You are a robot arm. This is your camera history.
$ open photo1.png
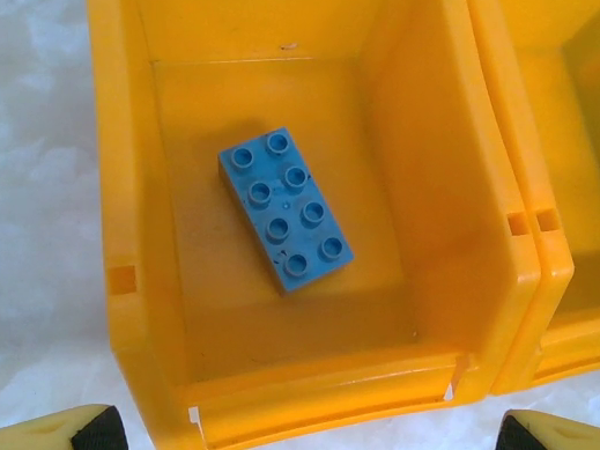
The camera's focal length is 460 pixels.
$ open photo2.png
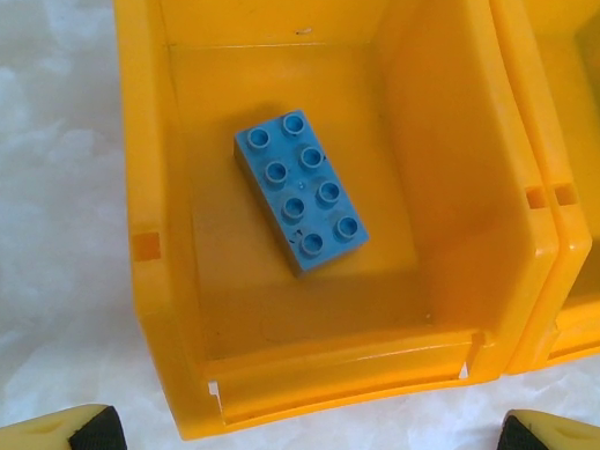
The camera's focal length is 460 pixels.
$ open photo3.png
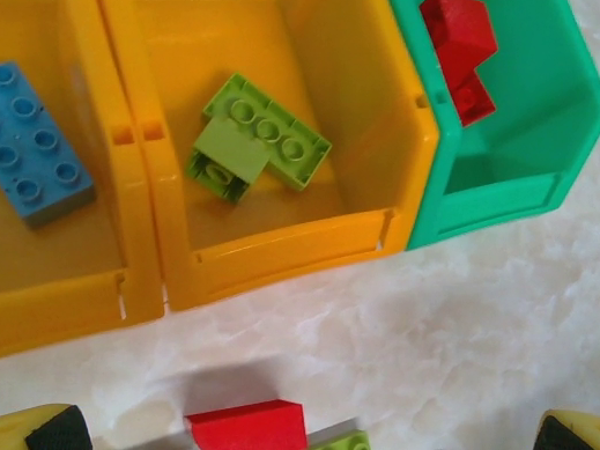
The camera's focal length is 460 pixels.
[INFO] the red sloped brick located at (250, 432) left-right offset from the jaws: 2.4 centimeters to the left
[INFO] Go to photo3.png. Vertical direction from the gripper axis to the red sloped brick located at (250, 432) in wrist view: down
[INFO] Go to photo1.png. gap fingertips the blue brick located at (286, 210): 10.8 centimeters
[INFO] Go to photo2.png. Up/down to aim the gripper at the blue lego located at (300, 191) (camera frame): up
